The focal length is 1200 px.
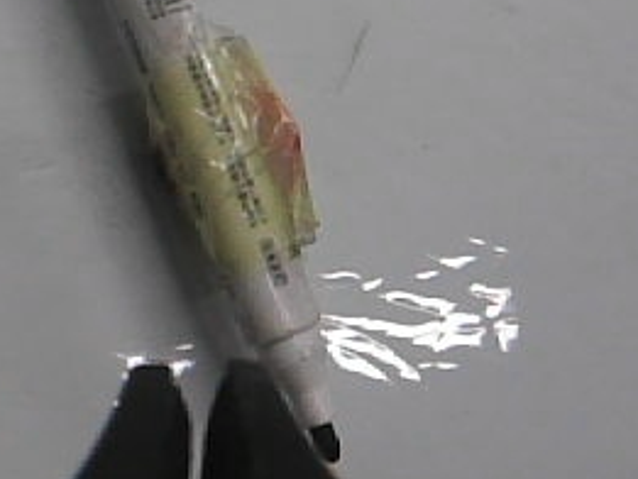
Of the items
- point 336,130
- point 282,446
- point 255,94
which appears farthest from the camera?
point 336,130

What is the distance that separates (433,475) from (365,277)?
0.141ft

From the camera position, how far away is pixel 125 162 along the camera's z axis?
25.0 centimetres

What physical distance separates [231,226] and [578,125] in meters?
0.089

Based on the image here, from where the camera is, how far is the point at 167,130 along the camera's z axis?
0.233m

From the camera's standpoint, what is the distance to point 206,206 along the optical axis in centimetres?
23.2

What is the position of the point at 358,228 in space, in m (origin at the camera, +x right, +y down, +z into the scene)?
(0.008, -0.002, 0.262)

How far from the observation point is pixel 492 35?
27.1 centimetres

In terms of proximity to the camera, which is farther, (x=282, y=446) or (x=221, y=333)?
(x=221, y=333)

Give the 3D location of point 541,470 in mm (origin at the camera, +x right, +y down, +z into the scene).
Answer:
(46, 48, 269)

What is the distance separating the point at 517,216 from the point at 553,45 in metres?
0.040

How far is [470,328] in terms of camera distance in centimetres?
26.7

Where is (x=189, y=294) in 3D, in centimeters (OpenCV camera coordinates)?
(-2.7, 1.2, 25.3)

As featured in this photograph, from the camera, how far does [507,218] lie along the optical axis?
27.0 centimetres

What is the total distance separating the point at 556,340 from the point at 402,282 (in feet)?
0.119

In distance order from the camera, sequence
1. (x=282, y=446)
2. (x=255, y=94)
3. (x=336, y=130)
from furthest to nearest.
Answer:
(x=336, y=130) > (x=255, y=94) > (x=282, y=446)

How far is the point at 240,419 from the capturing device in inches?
3.98

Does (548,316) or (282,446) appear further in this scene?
(548,316)

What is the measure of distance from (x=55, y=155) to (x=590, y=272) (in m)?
0.119

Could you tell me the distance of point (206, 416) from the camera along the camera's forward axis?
0.334ft

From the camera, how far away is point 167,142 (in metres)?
0.235

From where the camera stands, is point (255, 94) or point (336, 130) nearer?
point (255, 94)
